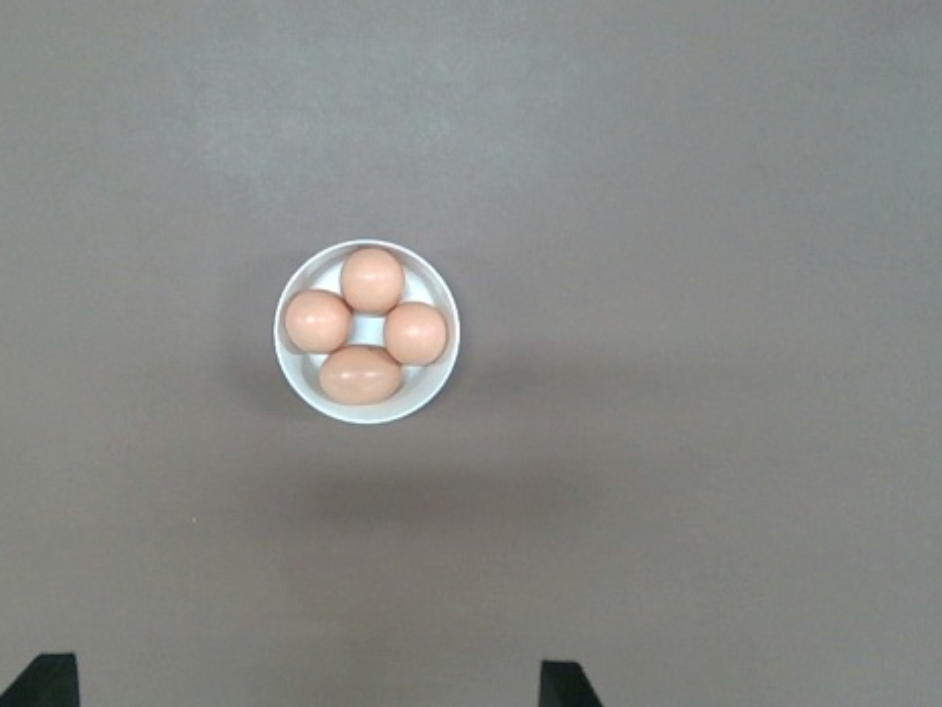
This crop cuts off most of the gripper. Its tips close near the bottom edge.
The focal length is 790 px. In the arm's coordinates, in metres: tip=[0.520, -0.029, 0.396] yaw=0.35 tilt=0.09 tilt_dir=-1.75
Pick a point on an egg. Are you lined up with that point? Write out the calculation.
Egg: at (359, 375)
Spot straight below the gripper: (370, 376)
Offset right in the picture: about -0.007 m
Offset up in the picture: about 0.001 m
Picture right, in the arm's axes = (cos(yaw), sin(yaw)) = (cos(0.35), sin(0.35)) = (0.939, 0.343)
Picture up, in the arm's axes = (-sin(yaw), cos(yaw)) = (-0.343, 0.939)
Move = offset right * picture right + offset up * picture up = -0.007 * (0.939, 0.343) + 0.001 * (-0.343, 0.939) = (-0.007, -0.001) m
Target = tip + move = (0.520, -0.029) + (-0.007, -0.001) = (0.513, -0.030) m
Distance to move = sqrt((-0.007)^2 + (-0.001)^2) = 0.007 m
Lined up (within 0.02 m)? 0.007 < 0.02, so yes
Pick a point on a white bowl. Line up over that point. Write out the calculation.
White bowl: at (319, 274)
Spot straight below the gripper: (370, 376)
Offset right in the picture: about -0.035 m
Offset up in the picture: about 0.065 m
Picture right, in the arm's axes = (cos(yaw), sin(yaw)) = (cos(0.35), sin(0.35)) = (0.939, 0.343)
Picture up, in the arm's axes = (-sin(yaw), cos(yaw)) = (-0.343, 0.939)
Move = offset right * picture right + offset up * picture up = -0.035 * (0.939, 0.343) + 0.065 * (-0.343, 0.939) = (-0.055, 0.049) m
Target = tip + move = (0.520, -0.029) + (-0.055, 0.049) = (0.465, 0.020) m
Distance to move = sqrt((-0.055)^2 + 0.049^2) = 0.074 m
Lined up before the move (within 0.02 m)? 0.074 >= 0.02, so no
